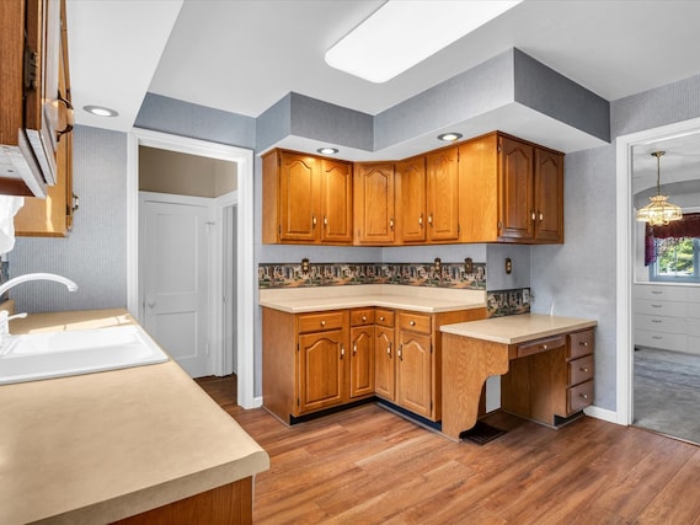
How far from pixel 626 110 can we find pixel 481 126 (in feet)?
4.00

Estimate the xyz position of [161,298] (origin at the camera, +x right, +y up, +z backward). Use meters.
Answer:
(-1.86, -0.35, -4.03)

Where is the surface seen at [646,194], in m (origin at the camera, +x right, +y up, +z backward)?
(4.44, 1.01, -5.90)

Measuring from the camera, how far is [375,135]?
11.0 feet

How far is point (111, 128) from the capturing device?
2.83 meters

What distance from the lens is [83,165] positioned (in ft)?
9.02

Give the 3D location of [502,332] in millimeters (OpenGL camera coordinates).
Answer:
(1008, -463, -2625)

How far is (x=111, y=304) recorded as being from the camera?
9.30 ft

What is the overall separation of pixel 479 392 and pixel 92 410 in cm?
229

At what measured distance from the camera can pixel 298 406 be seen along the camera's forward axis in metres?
3.04

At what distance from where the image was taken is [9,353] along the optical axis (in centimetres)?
152

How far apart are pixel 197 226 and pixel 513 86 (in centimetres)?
325

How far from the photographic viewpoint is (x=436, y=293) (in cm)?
366

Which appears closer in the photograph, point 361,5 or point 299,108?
point 361,5

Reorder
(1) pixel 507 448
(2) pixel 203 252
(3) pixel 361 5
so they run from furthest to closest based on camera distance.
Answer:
(2) pixel 203 252
(1) pixel 507 448
(3) pixel 361 5

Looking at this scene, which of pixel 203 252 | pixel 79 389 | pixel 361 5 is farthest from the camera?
pixel 203 252

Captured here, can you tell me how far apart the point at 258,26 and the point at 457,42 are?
1077 millimetres

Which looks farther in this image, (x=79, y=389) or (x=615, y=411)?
(x=615, y=411)

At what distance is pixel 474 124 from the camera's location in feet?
8.74

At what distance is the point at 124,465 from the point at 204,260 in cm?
376

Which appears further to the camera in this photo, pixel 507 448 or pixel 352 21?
pixel 507 448

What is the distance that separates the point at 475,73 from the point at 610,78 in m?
0.99

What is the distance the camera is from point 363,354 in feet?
11.1
